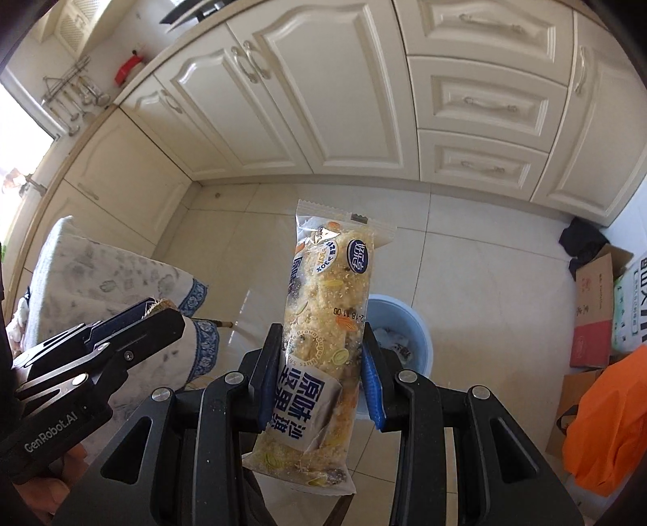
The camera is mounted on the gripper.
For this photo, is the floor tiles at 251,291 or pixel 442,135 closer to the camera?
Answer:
Pixel 442,135.
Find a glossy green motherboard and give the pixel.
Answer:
This photo doesn't show any glossy green motherboard.
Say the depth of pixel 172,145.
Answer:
91.8 centimetres.
